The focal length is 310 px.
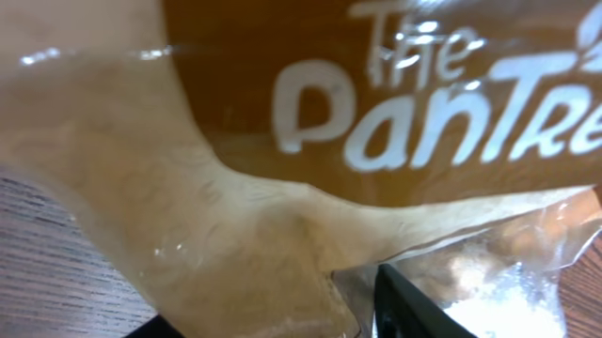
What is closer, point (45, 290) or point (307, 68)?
point (307, 68)

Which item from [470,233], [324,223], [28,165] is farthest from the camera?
[470,233]

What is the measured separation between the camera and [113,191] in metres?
0.06

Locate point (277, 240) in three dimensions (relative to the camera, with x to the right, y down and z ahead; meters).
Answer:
(-0.006, 0.018, 0.075)

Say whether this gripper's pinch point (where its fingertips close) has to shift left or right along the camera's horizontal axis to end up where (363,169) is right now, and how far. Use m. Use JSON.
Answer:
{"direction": "right", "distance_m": 0.017}

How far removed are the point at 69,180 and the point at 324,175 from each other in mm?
56

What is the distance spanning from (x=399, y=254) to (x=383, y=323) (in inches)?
0.86

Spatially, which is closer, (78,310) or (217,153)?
(217,153)

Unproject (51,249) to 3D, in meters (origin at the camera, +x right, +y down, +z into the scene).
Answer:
(-0.063, 0.020, 0.076)

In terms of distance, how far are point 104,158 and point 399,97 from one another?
64 millimetres

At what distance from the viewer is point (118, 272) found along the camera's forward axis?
8.5cm

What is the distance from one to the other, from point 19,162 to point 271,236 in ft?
0.18

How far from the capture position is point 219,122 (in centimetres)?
6.4

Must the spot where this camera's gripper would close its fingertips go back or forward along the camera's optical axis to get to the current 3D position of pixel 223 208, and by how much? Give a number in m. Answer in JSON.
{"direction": "back", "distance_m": 0.024}

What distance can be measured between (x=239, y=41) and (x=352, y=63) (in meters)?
0.02

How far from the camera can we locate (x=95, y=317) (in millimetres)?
93

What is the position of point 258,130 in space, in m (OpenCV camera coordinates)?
(-0.010, -0.008, 0.067)

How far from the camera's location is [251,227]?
0.240ft

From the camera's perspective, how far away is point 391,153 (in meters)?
0.08

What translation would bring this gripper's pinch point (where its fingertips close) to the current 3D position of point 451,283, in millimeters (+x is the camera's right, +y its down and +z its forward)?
(55, 8, 15)

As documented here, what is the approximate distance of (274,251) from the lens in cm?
7.5

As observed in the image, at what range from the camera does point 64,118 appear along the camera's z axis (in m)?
0.06

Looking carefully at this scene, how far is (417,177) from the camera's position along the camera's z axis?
85 mm

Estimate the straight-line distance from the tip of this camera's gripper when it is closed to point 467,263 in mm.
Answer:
63

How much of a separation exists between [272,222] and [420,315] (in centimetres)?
3.8

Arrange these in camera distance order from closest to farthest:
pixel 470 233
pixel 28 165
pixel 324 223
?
pixel 28 165, pixel 324 223, pixel 470 233
